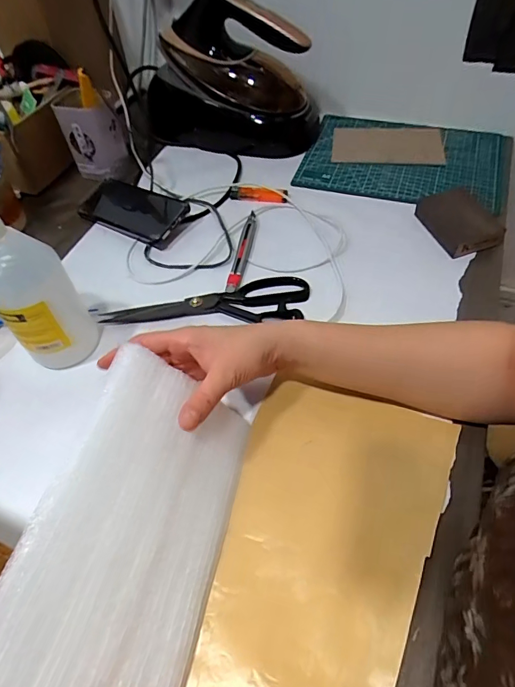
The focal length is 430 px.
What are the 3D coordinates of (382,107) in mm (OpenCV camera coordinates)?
(242, -455, 834)

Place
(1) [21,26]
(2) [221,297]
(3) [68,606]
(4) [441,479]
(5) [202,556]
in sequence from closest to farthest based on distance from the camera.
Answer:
(3) [68,606] < (5) [202,556] < (4) [441,479] < (2) [221,297] < (1) [21,26]

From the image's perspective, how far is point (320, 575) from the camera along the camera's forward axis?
1.116 feet

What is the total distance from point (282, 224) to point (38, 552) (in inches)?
19.23

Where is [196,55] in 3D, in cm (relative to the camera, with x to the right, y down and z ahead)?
(-9.2, -43.3, 64.7)

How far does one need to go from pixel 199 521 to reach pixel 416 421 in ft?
0.74

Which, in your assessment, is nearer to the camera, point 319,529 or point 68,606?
point 68,606

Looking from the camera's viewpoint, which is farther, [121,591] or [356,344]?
[356,344]

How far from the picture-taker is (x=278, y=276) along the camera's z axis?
54.8cm

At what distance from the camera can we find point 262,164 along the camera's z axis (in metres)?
0.72

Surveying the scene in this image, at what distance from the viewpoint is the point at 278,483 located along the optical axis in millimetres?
383

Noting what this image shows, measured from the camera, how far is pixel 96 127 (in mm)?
613

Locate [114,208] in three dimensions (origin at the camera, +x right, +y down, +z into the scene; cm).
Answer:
(-24.3, -22.9, 72.9)

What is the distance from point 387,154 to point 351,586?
65.3cm

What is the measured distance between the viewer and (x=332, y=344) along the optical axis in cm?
38.9

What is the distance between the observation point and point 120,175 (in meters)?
0.69

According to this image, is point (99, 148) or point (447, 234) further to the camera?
point (99, 148)

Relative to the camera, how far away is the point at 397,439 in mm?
404

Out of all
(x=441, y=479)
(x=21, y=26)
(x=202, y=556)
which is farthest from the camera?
(x=21, y=26)

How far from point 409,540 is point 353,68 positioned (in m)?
0.68

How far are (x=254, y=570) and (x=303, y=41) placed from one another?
0.67 meters

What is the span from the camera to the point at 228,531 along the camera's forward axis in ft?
1.19

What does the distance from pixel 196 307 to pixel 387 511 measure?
296mm
